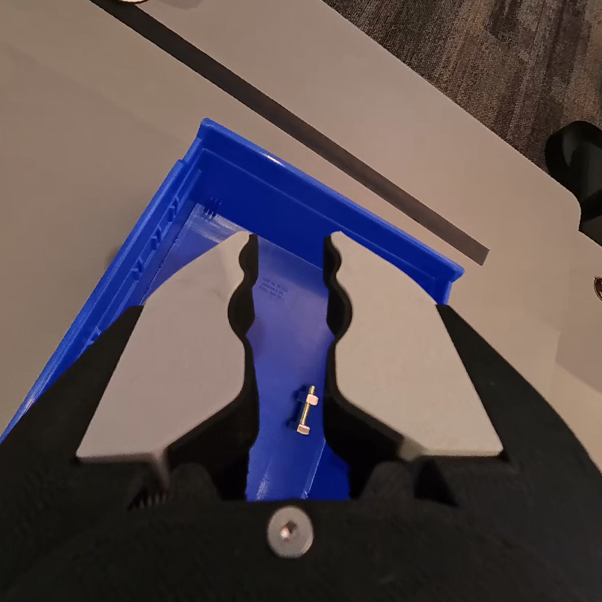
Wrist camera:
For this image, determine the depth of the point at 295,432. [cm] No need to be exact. 33
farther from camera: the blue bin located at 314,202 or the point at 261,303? point at 261,303
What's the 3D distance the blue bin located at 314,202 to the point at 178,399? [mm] 220
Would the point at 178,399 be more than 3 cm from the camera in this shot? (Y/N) Y
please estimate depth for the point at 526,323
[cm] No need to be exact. 44
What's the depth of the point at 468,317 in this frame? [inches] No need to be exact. 16
